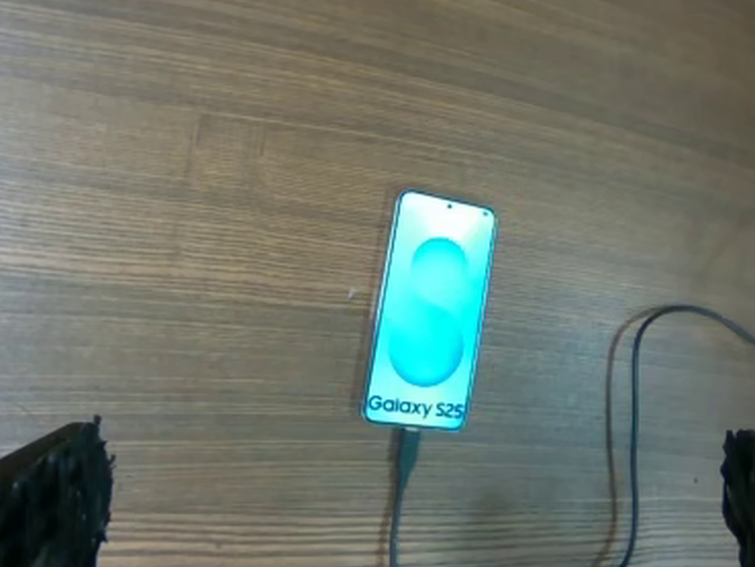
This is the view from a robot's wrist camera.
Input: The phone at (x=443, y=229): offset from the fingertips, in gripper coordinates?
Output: Right 0.9 cm, down 11.4 cm, forward 31.1 cm.
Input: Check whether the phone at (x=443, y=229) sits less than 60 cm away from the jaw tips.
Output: Yes.
